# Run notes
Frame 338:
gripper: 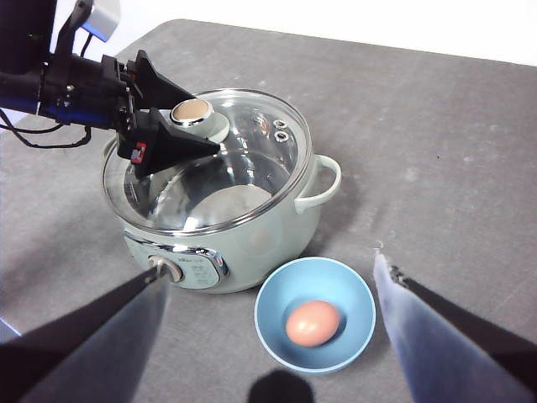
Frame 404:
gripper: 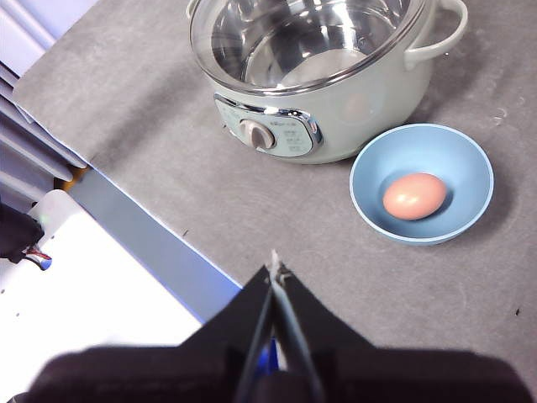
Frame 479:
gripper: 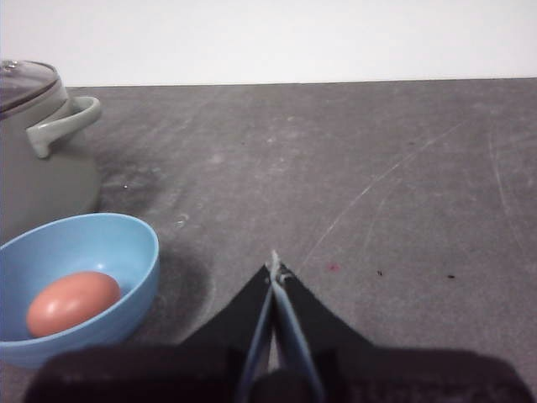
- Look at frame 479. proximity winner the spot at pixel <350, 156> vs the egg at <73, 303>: the egg at <73, 303>
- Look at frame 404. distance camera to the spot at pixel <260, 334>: 4 inches
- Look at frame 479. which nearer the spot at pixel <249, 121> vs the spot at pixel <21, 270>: the spot at pixel <21, 270>
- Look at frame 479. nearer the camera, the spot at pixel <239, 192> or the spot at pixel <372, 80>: the spot at pixel <239, 192>
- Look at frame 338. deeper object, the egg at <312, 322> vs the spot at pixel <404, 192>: the spot at pixel <404, 192>
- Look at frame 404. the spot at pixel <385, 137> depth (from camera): 15 inches
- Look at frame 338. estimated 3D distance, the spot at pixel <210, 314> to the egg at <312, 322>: 5 inches
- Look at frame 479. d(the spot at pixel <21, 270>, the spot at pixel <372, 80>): 26 inches
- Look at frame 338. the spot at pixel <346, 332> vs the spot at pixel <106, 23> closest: the spot at pixel <106, 23>
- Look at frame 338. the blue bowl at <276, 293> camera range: 16 inches
